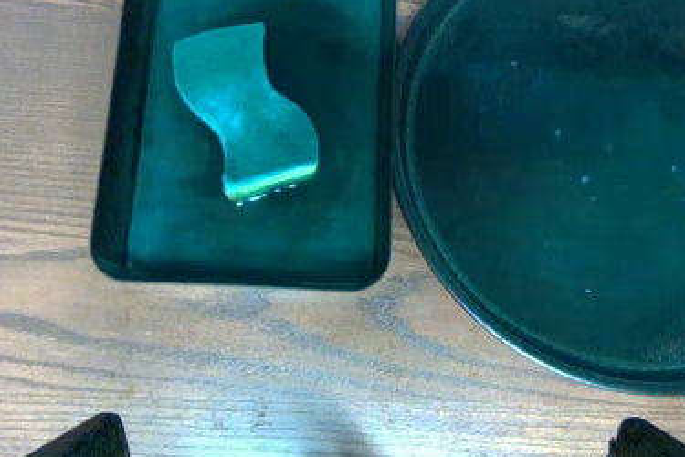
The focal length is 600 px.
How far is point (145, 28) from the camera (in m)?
0.427
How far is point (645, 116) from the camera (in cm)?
44.1
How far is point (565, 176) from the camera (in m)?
0.427
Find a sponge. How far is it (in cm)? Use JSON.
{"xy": [245, 110], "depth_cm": 39.6}
